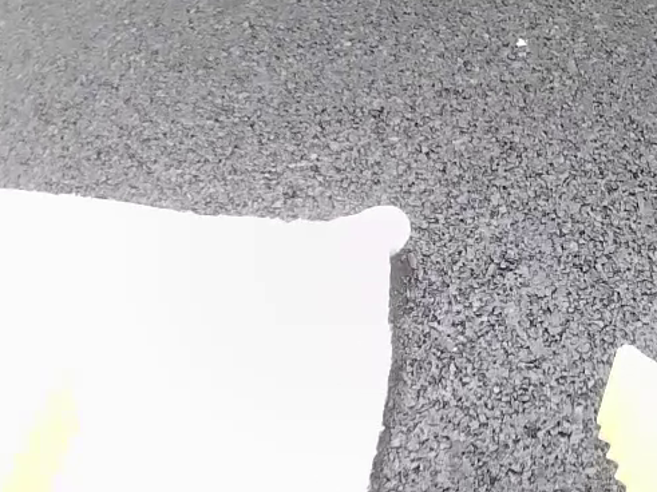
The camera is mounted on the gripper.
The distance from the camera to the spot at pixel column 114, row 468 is 15.2 centimeters.
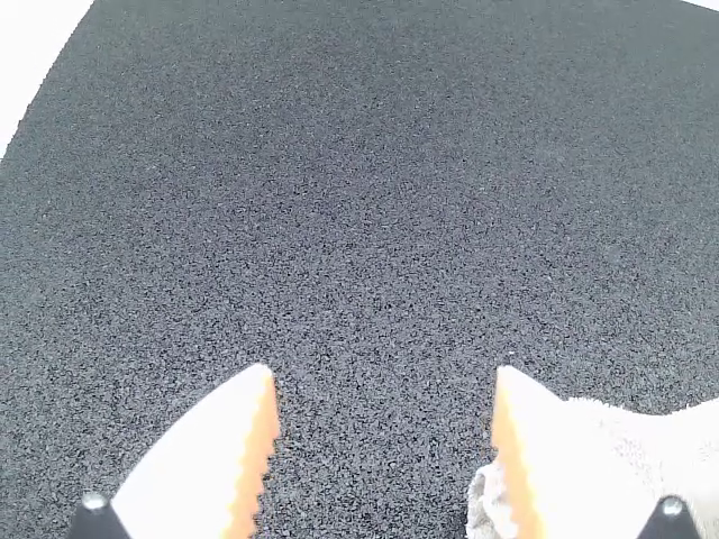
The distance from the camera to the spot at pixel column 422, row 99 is 43.2 centimeters.
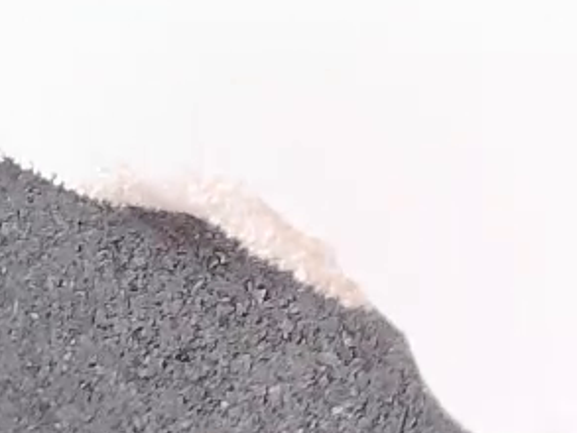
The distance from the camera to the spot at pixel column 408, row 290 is 15.8 centimeters.
